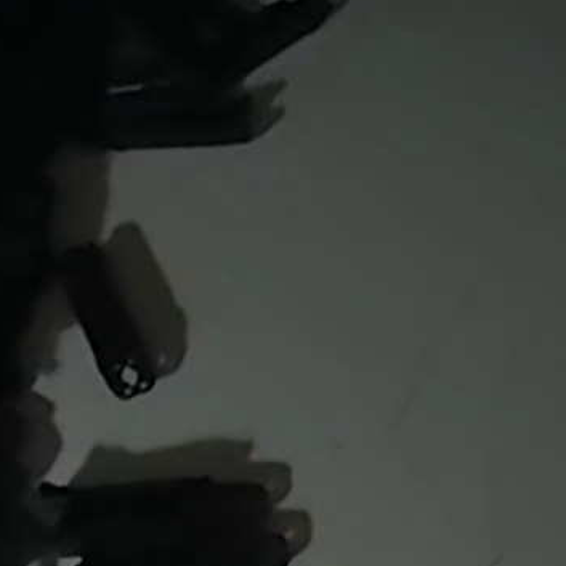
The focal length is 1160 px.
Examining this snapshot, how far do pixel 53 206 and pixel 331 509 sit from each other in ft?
0.496

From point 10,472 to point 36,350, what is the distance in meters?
0.048

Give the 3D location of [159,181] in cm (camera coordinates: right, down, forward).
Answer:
(-4.4, -3.6, 42.9)

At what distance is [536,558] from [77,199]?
0.204 meters

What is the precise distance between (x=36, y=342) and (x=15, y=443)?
0.133ft

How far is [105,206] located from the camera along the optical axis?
424 mm

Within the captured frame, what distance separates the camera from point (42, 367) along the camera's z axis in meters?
0.379

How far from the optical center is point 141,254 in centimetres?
40.8

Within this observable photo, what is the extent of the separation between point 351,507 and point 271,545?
1.12 inches

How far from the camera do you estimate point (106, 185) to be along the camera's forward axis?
0.430 metres

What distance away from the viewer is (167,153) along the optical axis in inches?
17.21

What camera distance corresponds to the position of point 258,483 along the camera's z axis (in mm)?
346

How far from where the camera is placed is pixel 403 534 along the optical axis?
0.336 m

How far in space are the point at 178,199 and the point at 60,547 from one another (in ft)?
0.469

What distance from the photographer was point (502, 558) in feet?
1.077

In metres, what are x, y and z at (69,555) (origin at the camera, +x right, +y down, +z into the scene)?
(-0.061, 0.078, 0.331)

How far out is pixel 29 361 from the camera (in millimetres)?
379

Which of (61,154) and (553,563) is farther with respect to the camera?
(61,154)

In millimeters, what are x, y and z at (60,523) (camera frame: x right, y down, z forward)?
(-64, 69, 335)
